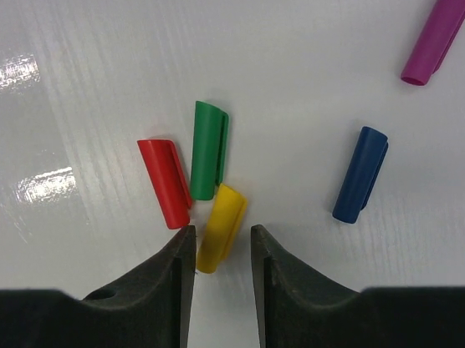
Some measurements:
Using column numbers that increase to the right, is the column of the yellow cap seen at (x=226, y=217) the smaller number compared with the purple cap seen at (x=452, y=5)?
yes
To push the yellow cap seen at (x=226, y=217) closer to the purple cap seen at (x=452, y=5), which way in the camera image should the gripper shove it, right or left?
right
